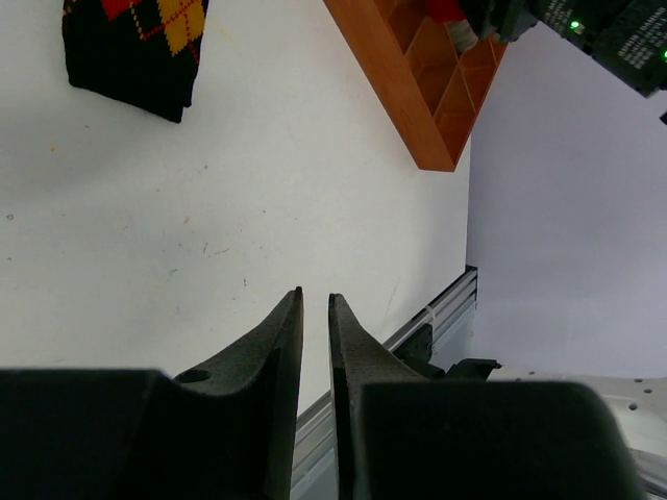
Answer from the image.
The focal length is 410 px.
Quick one: the spot at 476,218 or the spot at 110,75, which is farther out from the camera?
spot at 476,218

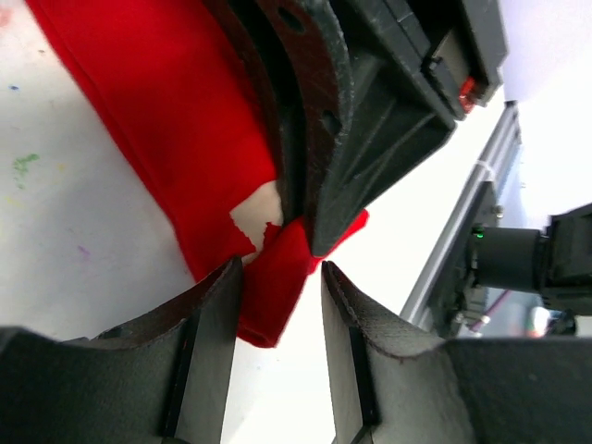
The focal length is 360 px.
Quick one: the spot at 515,54 or the spot at 82,133, which is farther out from the camera?
spot at 515,54

